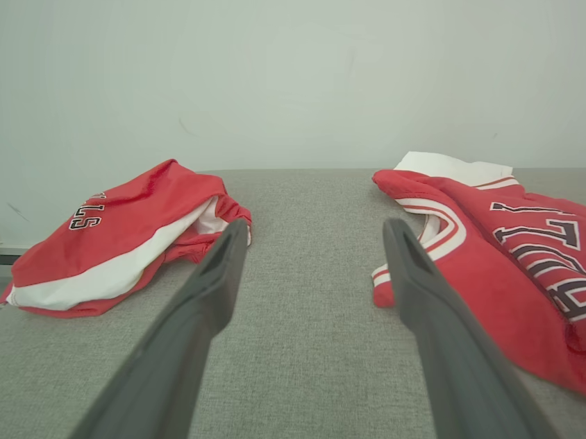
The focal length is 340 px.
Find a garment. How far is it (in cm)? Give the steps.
Position in the image: (148, 223)
Edges: (7, 302), (223, 187)
Size in the image = √((223 - 7)² + (302 - 187)²) = 245 px
Real size ≈ 20.5 cm
Distance from the camera = focal length · real size / size in the image = 340 · 20.5 / 245 = 28.4 cm
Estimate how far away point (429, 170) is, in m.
0.422
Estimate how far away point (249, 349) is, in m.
0.237
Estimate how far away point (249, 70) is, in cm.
59.0
